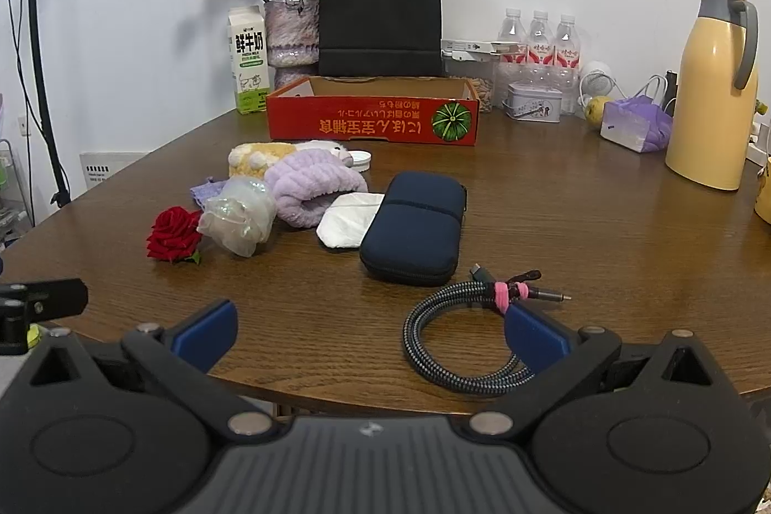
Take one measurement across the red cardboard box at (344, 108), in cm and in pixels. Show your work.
Real size ≈ 32.5 cm
Edge pixels: (266, 106), (478, 112)
Size in the image = √((478 − 266)² + (112 − 106)²) = 212 px
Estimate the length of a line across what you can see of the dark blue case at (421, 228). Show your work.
Real size ≈ 7.0 cm
Edge pixels: (373, 221), (460, 235)
Size in the image = √((460 − 373)² + (235 − 221)²) = 88 px
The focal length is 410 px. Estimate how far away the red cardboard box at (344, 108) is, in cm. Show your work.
Depth = focal length × real size ÷ size in the image = 410 × 32.5 ÷ 212 = 62.9 cm
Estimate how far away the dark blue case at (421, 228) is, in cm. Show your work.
Depth = focal length × real size ÷ size in the image = 410 × 7.0 ÷ 88 = 32.6 cm
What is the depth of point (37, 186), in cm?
133.5
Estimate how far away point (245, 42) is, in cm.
78.7
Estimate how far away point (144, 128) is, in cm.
111.4
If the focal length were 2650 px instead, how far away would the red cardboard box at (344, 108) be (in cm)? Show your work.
Depth = focal length × real size ÷ size in the image = 2650 × 32.5 ÷ 212 = 406.2 cm
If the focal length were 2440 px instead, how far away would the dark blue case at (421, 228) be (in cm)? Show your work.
Depth = focal length × real size ÷ size in the image = 2440 × 7.0 ÷ 88 = 194.1 cm
